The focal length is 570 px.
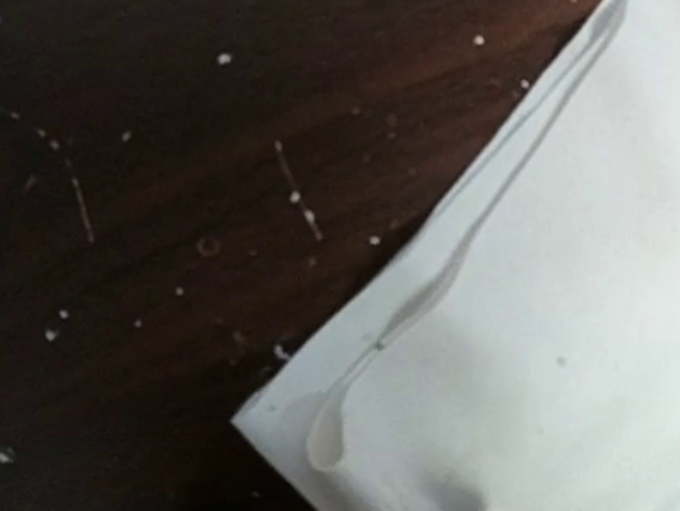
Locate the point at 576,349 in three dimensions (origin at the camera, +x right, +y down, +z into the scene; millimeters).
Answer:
(43, 17, 97)

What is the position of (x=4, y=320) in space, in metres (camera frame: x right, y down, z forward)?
(-0.062, 0.012, 0.094)

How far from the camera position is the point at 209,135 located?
0.096 metres

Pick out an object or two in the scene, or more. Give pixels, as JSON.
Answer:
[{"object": "white band", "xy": [617, 267]}]

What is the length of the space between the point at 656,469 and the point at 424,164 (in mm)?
76

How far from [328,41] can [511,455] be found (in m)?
0.080

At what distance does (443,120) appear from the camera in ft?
0.319

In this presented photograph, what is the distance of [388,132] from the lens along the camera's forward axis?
9.7 cm

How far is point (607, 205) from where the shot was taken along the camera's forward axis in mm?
98

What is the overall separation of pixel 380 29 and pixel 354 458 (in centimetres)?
7.5

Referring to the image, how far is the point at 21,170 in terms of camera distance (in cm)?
9.5

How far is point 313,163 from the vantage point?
96 millimetres

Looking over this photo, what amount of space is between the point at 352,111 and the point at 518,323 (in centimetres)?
4.7

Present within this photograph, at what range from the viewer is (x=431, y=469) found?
9.5 cm

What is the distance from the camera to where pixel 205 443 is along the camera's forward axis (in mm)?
95
